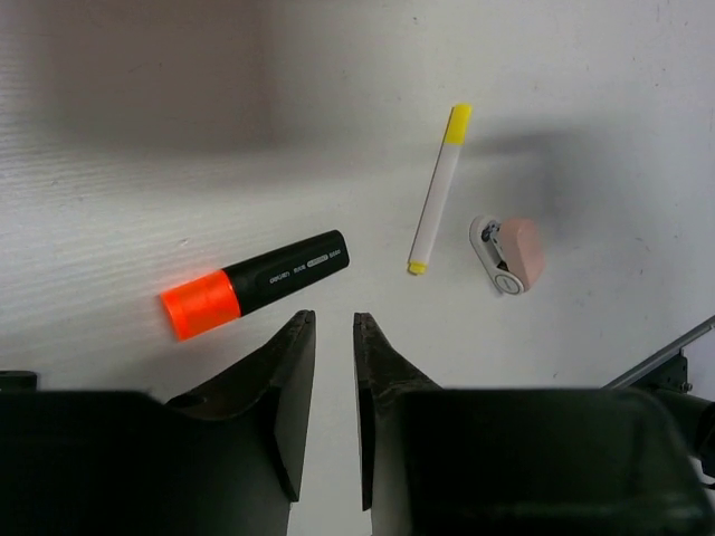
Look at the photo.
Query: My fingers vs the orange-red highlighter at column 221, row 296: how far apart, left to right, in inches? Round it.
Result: About 2in left.
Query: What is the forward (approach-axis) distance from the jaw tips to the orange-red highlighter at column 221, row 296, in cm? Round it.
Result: 5cm or so.
